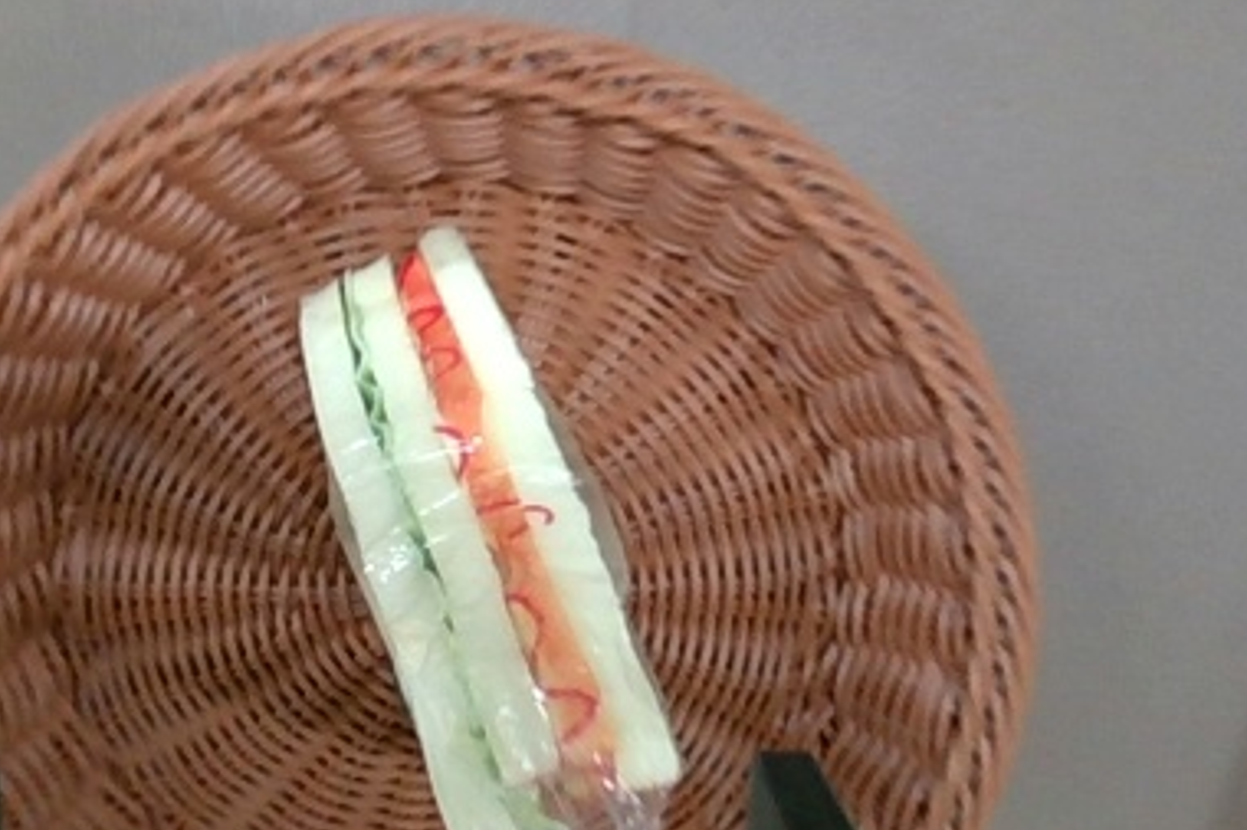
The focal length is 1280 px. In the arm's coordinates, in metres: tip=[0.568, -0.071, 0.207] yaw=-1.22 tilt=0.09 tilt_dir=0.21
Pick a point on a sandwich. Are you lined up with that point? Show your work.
Sandwich: at (480, 542)
Where the gripper would land: (412, 573)
Offset right in the picture: about 0.014 m
Offset up in the picture: about 0.007 m
Picture right, in the arm's axes = (cos(yaw), sin(yaw)) = (cos(-1.22), sin(-1.22)) = (0.344, -0.939)
Picture up, in the arm's axes = (-sin(yaw), cos(yaw)) = (0.939, 0.344)
Move = offset right * picture right + offset up * picture up = 0.014 * (0.344, -0.939) + 0.007 * (0.939, 0.344) = (0.011, -0.011) m
Target = tip + move = (0.568, -0.071) + (0.011, -0.011) = (0.579, -0.082) m
Length of the move = sqrt(0.011^2 + (-0.011)^2) = 0.016 m
Lined up (within 0.02 m)? 0.016 < 0.02, so yes
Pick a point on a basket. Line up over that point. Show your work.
Basket: at (73, 542)
Where the gripper would land: (412, 573)
Offset right in the picture: about -0.099 m
Offset up in the picture: about -0.012 m, after correcting for the viewing angle (in raw pixels, the point is above the landing spot)
Picture right, in the arm's axes = (cos(yaw), sin(yaw)) = (cos(-1.22), sin(-1.22)) = (0.344, -0.939)
Picture up, in the arm's axes = (-sin(yaw), cos(yaw)) = (0.939, 0.344)
Move = offset right * picture right + offset up * picture up = -0.099 * (0.344, -0.939) + (-0.012) * (0.939, 0.344) = (-0.045, 0.089) m
Target = tip + move = (0.568, -0.071) + (-0.045, 0.089) = (0.523, 0.018) m
Length of the move = sqrt((-0.045)^2 + 0.089^2) = 0.100 m
Already lined up (within 0.02 m)? 0.100 >= 0.02, so no
